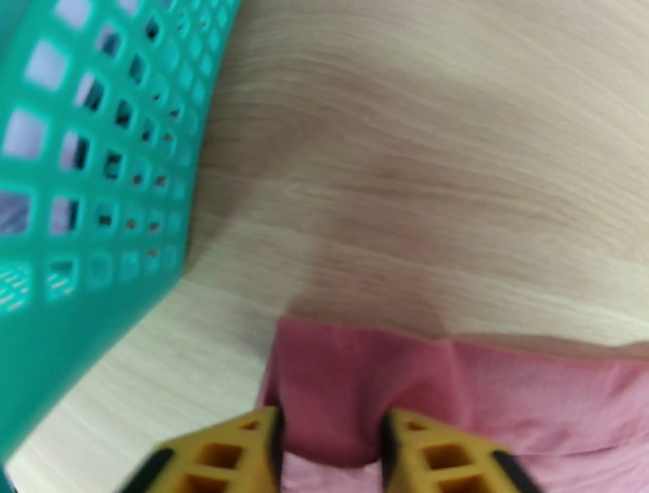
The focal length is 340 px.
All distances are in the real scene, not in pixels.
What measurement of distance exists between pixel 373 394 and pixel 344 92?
0.319 feet

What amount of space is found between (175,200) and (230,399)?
0.076 m

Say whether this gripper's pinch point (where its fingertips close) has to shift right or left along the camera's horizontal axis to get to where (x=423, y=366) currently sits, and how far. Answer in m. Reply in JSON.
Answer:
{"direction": "right", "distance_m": 0.026}

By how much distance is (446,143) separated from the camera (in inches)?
4.04

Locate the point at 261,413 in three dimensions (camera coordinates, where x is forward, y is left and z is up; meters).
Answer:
(0.082, 0.018, -0.042)

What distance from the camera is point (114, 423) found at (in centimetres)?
13.1

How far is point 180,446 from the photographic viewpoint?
63 mm

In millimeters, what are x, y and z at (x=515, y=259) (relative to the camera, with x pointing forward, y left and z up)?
(100, -62, -2)

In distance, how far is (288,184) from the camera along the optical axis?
0.112 metres

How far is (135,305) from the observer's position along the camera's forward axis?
0.080m

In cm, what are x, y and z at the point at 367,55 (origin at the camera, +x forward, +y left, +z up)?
(10.5, -1.4, 7.1)

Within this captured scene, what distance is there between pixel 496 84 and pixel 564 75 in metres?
0.035

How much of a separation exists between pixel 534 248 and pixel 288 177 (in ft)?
0.284

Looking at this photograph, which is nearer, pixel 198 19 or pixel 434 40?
pixel 198 19

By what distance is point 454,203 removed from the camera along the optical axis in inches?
4.06

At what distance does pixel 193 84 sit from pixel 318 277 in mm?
76

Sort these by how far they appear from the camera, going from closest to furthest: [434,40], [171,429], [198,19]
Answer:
[198,19]
[434,40]
[171,429]

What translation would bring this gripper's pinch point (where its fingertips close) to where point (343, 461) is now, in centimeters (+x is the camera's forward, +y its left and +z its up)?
(-0.7, -0.2, -1.0)

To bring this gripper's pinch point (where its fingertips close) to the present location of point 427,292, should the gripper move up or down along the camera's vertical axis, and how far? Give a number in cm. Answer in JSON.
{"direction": "up", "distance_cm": 3.6}

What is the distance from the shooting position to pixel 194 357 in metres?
0.120

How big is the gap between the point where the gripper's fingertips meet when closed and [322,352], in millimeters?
22

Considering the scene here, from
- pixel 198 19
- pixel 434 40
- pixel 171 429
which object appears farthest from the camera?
pixel 171 429

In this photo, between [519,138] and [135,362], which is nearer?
[519,138]

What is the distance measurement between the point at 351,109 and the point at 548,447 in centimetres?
14.7

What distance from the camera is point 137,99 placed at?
2.44 inches

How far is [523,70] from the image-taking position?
0.314 feet
